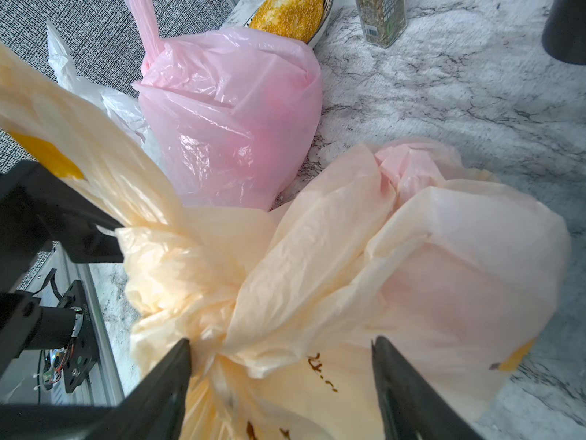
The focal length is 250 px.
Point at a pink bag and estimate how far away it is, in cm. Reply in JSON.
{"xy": [229, 87], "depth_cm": 27.3}
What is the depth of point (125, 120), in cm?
45.4
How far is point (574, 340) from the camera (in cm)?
16.4
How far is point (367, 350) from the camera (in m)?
0.155
